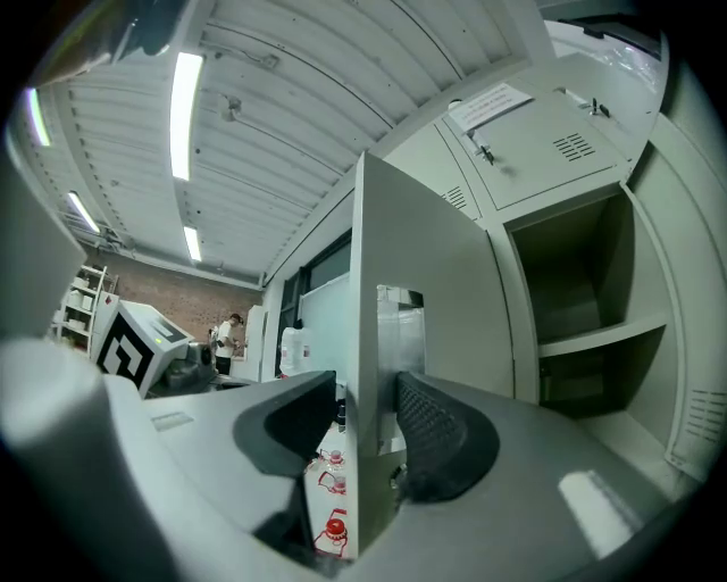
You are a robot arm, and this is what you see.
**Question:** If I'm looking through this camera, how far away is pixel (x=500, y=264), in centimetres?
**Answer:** 24.0 cm

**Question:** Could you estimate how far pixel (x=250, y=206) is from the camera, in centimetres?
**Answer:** 195.7 cm

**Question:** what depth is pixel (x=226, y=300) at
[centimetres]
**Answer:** 362.2 cm

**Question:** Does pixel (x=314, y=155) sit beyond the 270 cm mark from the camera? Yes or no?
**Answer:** no

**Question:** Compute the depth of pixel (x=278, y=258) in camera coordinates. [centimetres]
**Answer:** 331.2 cm

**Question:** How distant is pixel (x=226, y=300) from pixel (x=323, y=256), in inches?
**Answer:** 121.2 in

